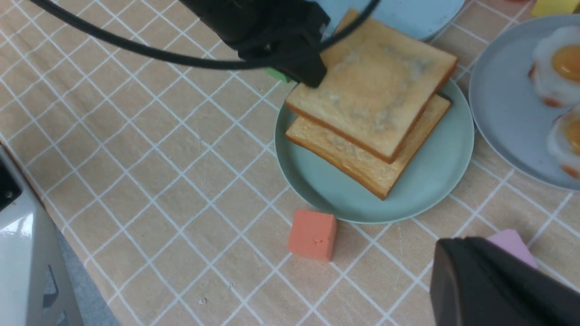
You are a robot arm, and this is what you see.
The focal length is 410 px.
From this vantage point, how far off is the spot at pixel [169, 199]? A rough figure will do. about 42 centimetres
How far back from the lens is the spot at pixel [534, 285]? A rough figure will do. about 9 centimetres
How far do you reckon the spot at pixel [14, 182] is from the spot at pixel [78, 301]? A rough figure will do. about 16 centimetres
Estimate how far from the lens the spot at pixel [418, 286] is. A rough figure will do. about 35 centimetres
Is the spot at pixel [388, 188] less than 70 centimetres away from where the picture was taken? yep
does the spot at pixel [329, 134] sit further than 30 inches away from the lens nope
